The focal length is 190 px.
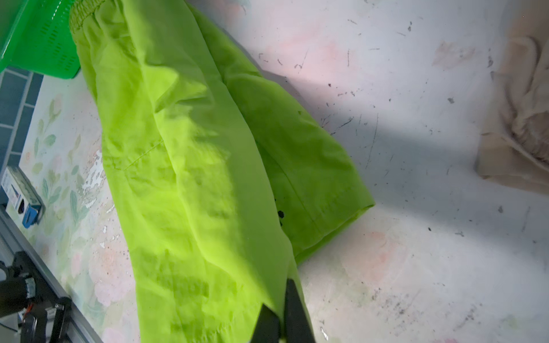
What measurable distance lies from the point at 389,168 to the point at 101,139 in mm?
471

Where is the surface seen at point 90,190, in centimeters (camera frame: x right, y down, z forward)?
(-34.7, 2.2, 35.6)

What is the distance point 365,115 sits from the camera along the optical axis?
190mm

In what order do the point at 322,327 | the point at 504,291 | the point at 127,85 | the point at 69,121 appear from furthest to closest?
the point at 69,121 → the point at 127,85 → the point at 322,327 → the point at 504,291

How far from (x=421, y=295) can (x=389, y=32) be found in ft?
0.747

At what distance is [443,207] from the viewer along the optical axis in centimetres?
16.2

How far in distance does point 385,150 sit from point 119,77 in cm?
35.1

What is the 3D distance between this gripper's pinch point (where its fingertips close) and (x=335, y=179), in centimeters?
10.8

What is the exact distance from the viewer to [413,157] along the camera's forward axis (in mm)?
173

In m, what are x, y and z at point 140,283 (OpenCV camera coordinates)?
(-0.164, 0.118, 0.230)

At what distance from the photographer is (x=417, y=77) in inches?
6.98

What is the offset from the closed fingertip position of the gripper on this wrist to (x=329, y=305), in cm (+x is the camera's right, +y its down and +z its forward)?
(5.0, 6.6, 9.3)

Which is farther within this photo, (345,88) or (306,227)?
(345,88)

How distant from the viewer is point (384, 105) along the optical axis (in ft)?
0.608

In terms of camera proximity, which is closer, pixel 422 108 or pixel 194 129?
pixel 194 129

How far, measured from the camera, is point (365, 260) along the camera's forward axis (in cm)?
17.9

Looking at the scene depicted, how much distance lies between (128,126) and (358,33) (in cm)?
30.6

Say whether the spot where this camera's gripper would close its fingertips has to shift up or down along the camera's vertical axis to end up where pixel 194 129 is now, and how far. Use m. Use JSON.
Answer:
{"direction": "up", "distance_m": 0.086}

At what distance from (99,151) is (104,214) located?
0.111 m

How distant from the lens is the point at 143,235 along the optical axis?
0.786ft

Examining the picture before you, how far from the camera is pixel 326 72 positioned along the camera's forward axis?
0.687 feet

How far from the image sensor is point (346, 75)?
0.660 ft

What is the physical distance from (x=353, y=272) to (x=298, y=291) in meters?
0.121

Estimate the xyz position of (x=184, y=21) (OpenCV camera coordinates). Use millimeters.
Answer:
(-110, -170, 225)

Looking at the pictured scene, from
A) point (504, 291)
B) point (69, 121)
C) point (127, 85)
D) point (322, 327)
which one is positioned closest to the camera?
point (504, 291)

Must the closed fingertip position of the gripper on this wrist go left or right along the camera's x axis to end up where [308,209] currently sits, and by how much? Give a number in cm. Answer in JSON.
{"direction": "right", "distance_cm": 2.9}

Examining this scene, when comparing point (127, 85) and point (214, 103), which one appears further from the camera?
point (127, 85)
